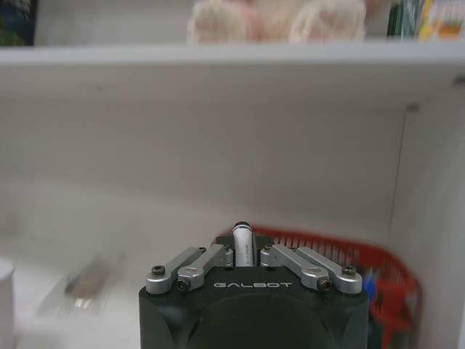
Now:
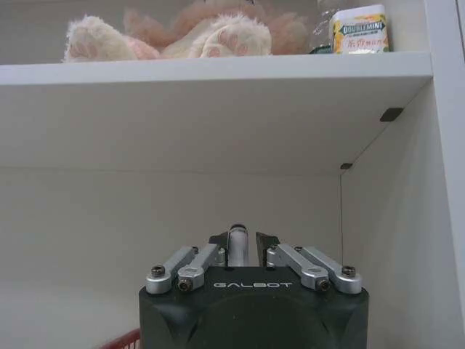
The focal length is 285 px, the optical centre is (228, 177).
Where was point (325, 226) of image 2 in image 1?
[383, 157]
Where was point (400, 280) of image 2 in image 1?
[440, 206]
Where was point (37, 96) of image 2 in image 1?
[176, 66]
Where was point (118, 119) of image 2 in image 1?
[229, 79]
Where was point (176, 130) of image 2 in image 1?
[272, 85]
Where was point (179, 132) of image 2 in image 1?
[274, 86]
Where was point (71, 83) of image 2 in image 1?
[207, 61]
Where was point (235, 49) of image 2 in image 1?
[333, 25]
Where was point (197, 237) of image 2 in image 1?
[273, 162]
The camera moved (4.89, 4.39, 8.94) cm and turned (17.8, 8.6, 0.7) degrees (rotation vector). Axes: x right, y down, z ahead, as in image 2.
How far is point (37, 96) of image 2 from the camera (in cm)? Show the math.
In image 1: (176, 66)
Lens distortion: small
With the camera's turn undone = (176, 66) rotated by (-17.8, -8.6, -0.7) degrees = (134, 158)
Disparity in x = 134 - 37 = 97 px
Pixels from centre = 134 - 228 = -94 px
Depth = (focal length × move right - pixels from centre × move ahead) / disparity = (285 × 4.89 - (-94) × 8.94) / 97 = (1393.65 - (-840.36)) / 97 = 2234.01 / 97 = 23.0 cm
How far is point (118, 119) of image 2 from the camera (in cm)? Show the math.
In image 1: (229, 79)
Lens distortion: small
With the camera's turn undone = (229, 79) rotated by (-17.8, -8.6, -0.7) degrees = (186, 171)
Disparity in x = 186 - 118 = 68 px
Pixels from centre = 186 - 228 = -42 px
Depth = (focal length × move right - pixels from centre × move ahead) / disparity = (285 × 4.89 - (-42) × 8.94) / 68 = (1393.65 - (-375.48)) / 68 = 1769.13 / 68 = 26.0 cm
